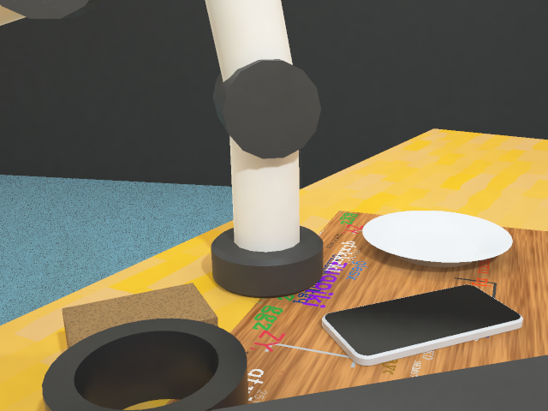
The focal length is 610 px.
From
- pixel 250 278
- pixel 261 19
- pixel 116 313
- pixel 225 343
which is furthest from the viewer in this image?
pixel 250 278

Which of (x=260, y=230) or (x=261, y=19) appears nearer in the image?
(x=261, y=19)

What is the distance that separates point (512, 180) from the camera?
839mm

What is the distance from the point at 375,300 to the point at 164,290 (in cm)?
17.5

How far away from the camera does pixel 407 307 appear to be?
47.1 centimetres

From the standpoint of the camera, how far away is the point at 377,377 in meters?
0.398

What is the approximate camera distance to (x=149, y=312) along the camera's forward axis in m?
0.411

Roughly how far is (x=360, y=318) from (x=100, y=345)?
0.638 feet

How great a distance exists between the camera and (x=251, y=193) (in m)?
0.504

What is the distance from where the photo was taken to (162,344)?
371 mm

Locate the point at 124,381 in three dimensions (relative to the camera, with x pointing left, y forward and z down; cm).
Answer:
(9.0, 37.1, 10.6)

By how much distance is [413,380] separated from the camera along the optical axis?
0.857 ft

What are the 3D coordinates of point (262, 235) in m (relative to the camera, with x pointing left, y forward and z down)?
(0.010, 0.513, 0.026)

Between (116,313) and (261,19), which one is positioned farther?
(261,19)

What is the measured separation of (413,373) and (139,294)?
0.197m

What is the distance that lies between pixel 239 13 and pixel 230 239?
19.7cm

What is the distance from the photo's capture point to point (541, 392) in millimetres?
250

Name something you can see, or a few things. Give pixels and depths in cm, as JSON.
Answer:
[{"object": "plate", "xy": [437, 237], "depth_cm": 62.5}, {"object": "phone", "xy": [419, 324], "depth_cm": 44.7}]
